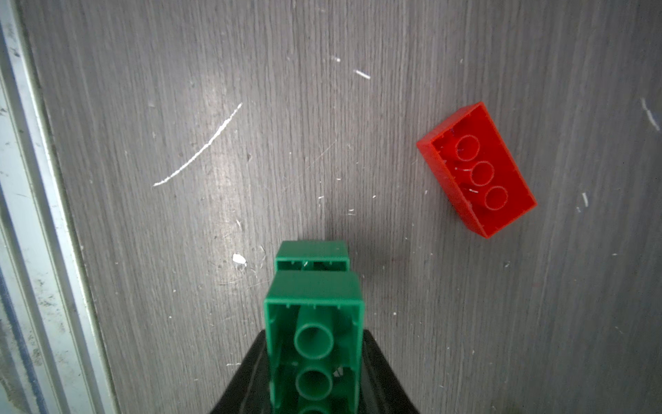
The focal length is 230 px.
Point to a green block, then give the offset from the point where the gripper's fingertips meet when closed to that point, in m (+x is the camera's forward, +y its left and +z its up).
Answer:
(313,287), offset (-0.016, 0.003, 0.026)

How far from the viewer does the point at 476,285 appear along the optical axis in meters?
0.16

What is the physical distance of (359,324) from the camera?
7.3 centimetres

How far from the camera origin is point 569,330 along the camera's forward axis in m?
0.17

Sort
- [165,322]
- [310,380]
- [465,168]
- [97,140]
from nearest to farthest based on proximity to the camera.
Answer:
[310,380] < [465,168] < [97,140] < [165,322]

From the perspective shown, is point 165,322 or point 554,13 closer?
point 554,13

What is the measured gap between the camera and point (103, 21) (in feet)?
0.45

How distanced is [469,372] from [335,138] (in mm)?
195

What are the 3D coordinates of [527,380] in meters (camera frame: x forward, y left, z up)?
(0.180, -0.161, -0.124)

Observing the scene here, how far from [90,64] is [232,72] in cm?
8.7

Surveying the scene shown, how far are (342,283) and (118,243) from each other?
17.3 cm

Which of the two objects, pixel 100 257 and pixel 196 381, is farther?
pixel 196 381

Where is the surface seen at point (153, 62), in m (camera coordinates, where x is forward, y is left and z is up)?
(0.140, 0.100, 0.082)

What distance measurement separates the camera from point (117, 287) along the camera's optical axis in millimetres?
173

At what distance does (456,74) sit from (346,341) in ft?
0.49

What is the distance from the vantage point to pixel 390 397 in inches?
2.41

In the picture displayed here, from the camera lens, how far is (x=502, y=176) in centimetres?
13.0

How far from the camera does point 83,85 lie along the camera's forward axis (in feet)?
0.47
